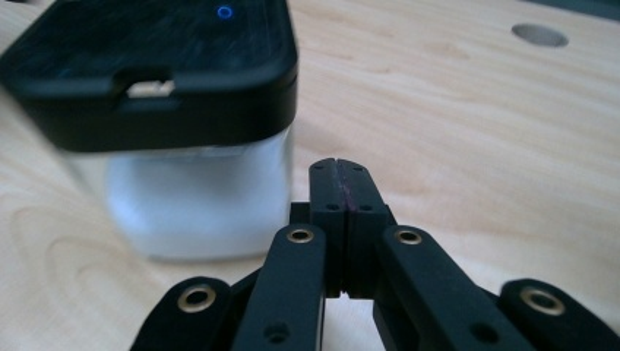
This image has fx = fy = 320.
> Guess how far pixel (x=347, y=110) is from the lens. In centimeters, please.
20.9 cm or so.
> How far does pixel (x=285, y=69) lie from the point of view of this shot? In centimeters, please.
Estimated at 8.3 cm.
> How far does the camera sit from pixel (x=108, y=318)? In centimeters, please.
Its depth is about 11.8 cm.
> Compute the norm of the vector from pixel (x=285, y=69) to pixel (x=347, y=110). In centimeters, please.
They're about 13.1 cm apart.
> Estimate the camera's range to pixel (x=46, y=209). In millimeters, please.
I'd estimate 149 mm.
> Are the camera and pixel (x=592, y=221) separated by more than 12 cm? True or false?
True.
